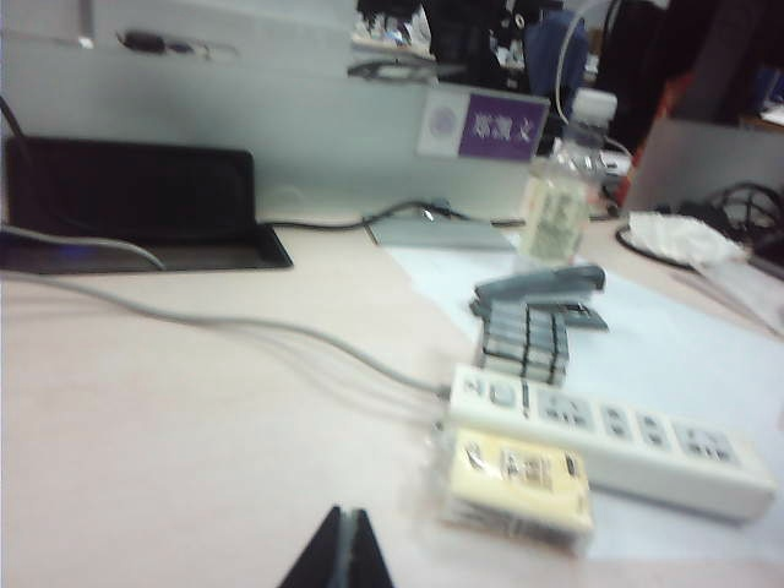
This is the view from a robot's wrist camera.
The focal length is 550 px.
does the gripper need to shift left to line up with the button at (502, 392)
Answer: no
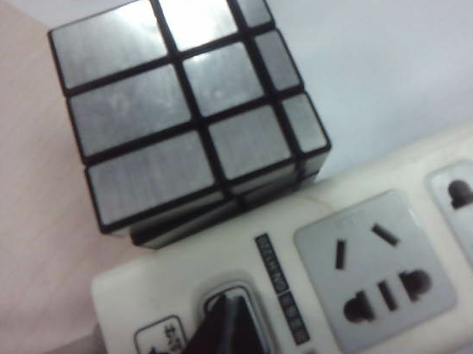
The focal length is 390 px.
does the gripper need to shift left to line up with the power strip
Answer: no
